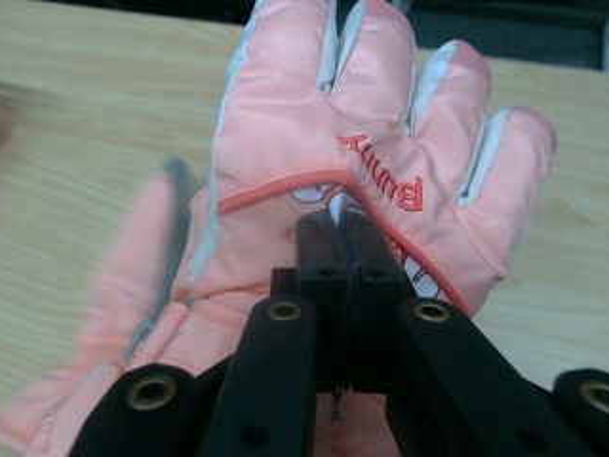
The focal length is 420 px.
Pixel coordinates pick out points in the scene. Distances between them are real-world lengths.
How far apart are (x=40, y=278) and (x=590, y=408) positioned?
317mm

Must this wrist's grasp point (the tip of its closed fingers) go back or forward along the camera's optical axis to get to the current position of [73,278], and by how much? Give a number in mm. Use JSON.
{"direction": "forward", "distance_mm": 168}

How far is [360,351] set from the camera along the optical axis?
0.08 metres

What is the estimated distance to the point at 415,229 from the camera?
0.395 feet

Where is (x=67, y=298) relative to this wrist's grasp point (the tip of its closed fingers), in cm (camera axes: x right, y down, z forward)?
(-16.5, 4.0, 15.9)

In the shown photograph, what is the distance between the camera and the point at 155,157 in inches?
13.74

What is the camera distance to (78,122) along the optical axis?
0.38 metres

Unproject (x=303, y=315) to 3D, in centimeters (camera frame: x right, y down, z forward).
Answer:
(0.0, 1.5, 7.1)

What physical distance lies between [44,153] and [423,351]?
394 mm

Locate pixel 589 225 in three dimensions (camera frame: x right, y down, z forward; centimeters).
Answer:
(19.6, -0.2, 28.9)

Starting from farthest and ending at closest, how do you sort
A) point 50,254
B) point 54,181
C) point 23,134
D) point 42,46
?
point 42,46
point 23,134
point 54,181
point 50,254

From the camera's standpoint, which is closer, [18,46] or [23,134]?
[23,134]

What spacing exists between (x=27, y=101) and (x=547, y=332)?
48.6 centimetres

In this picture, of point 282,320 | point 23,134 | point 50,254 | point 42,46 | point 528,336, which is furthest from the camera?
point 42,46

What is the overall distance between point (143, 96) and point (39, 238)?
0.573 ft

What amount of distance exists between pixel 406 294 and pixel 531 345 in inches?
8.15

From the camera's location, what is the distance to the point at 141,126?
374 mm

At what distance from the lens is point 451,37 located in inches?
59.19

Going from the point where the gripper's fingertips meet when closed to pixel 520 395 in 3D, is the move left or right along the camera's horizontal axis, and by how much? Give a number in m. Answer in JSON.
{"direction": "right", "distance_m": 0.022}

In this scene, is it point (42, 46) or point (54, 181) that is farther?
point (42, 46)

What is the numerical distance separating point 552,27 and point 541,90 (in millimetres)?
1452

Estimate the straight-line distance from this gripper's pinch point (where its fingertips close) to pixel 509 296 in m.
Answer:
0.20

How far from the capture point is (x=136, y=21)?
0.49 metres

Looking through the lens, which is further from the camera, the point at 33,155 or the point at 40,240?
the point at 33,155

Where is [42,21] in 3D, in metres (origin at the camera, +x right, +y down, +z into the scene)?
(-0.325, -0.256, 0.499)

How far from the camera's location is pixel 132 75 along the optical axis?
0.42m

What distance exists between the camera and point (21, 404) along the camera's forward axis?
230 mm
